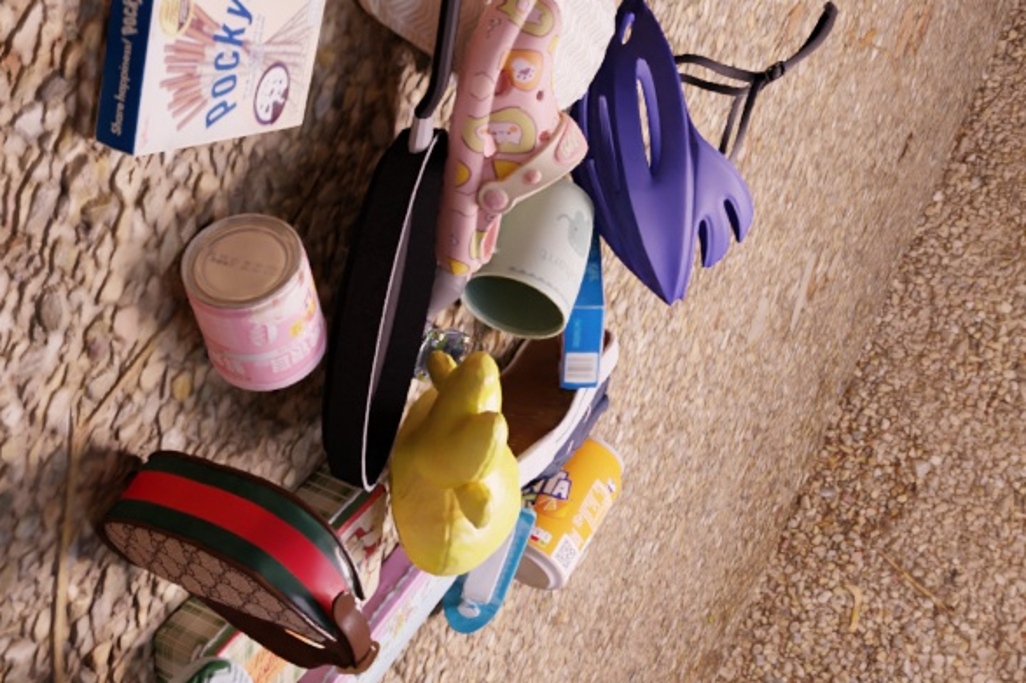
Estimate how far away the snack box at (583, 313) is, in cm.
128.6
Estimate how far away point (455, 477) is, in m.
1.03
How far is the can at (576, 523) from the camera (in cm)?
150.6
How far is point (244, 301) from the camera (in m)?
0.84
